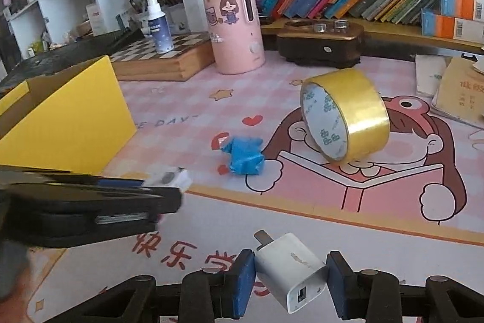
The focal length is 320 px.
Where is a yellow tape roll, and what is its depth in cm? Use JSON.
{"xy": [345, 114], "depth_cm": 24.4}
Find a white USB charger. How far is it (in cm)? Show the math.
Location: (292, 270)
Endpoints: (264, 284), (306, 246)
Span in pixels = √((306 − 264)² + (284 − 246)²) = 57 px
Actual span ≈ 2.4 cm
Depth = focal length × actual span / span in pixels = 320 × 2.4 / 57 = 13.5 cm
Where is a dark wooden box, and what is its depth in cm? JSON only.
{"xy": [322, 42], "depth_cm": 44.8}
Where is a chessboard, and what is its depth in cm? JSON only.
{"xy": [164, 57], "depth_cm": 49.3}
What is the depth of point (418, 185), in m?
0.265
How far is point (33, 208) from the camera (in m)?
0.096
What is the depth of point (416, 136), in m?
0.317
